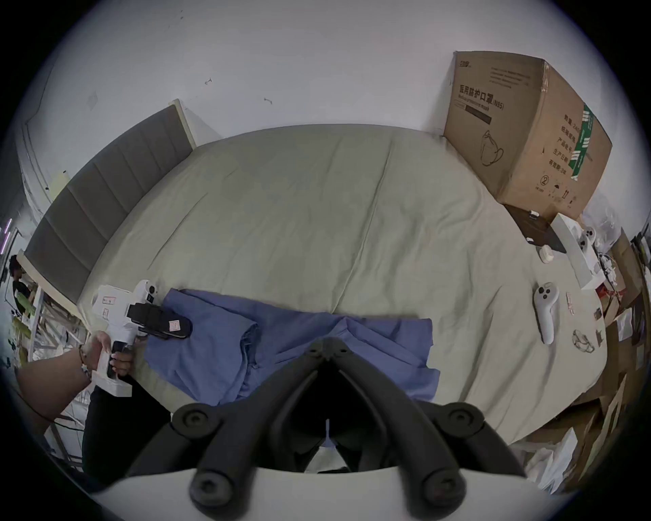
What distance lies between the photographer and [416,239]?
13.31 inches

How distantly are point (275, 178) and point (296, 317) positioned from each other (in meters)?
0.405

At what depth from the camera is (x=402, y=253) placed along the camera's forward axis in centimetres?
32.3

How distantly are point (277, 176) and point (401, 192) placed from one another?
1.122 ft

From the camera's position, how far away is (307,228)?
37.4cm

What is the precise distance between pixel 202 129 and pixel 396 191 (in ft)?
4.073

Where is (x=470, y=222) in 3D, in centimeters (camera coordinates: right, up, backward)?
(33.8, 9.0, -36.1)

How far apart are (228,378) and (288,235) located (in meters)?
0.269

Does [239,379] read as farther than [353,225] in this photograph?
No

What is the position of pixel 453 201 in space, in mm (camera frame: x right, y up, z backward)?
(325, 149, -404)

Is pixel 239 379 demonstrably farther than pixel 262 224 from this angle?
No

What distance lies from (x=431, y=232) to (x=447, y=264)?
3.04 inches

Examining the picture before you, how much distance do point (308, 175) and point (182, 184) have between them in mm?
539

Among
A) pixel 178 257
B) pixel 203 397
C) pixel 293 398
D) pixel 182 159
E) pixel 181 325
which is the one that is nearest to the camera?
pixel 293 398

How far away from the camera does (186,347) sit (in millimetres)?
233

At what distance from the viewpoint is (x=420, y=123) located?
0.750 metres

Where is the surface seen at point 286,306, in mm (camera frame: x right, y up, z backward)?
(-59, -69, -282)

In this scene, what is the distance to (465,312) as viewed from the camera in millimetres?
249

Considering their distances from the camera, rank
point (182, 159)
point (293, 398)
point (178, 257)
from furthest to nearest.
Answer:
1. point (182, 159)
2. point (178, 257)
3. point (293, 398)

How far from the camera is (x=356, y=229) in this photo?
36.2cm

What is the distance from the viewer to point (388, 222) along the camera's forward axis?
0.369 metres

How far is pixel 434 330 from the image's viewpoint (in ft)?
0.789
